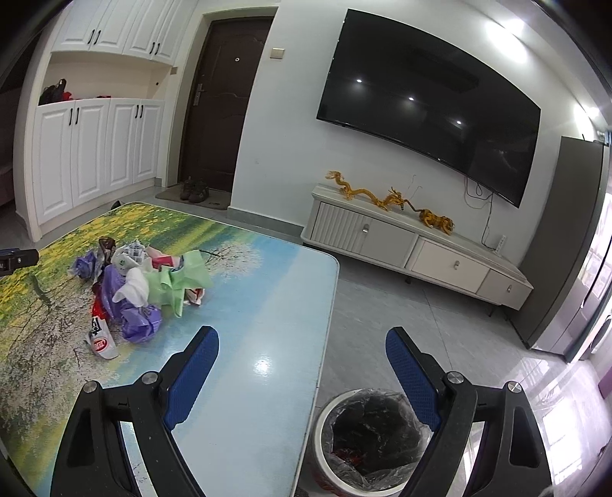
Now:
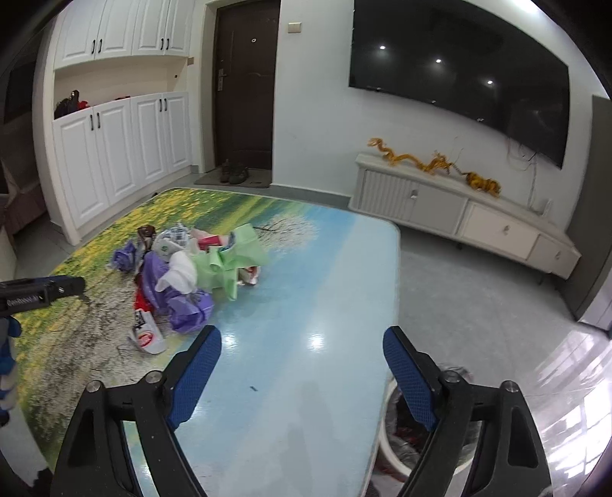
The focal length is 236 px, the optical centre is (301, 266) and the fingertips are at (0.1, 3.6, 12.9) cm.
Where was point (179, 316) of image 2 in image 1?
[131, 326]
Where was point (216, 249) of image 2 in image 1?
[167, 269]
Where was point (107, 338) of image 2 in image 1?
[65, 340]
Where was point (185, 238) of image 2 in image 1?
[141, 255]
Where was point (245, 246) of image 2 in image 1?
[192, 270]
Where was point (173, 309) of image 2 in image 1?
[126, 320]
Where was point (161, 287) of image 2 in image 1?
[117, 298]
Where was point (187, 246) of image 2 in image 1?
[142, 264]
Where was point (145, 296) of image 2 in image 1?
[102, 305]
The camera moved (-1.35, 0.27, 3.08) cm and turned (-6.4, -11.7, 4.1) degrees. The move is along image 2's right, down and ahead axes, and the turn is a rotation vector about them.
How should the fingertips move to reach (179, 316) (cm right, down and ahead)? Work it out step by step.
In image 1: (131, 326)
Lens distortion: too large to triangulate
Depth by eye ≈ 20.1 cm
Right of the camera ≈ -11.7 cm
Down from the camera ≈ 4.8 cm
From the fingertips = (right, down, depth) - fingertips = (-11.7, 4.8, 20.1) - (0.1, 3.6, 12.9) = (-11.8, 1.2, 7.2) cm
Between the fingers? no
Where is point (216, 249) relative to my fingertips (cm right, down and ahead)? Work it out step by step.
In image 1: (167, 269)
Lens distortion: too large to triangulate
Depth by eye ≈ 24.4 cm
Right of the camera ≈ -9.3 cm
Down from the camera ≈ -1.8 cm
From the fingertips = (right, down, depth) - fingertips = (-9.3, -1.8, 24.4) - (0.1, 3.6, 12.9) = (-9.4, -5.4, 11.5) cm
Between the fingers? no
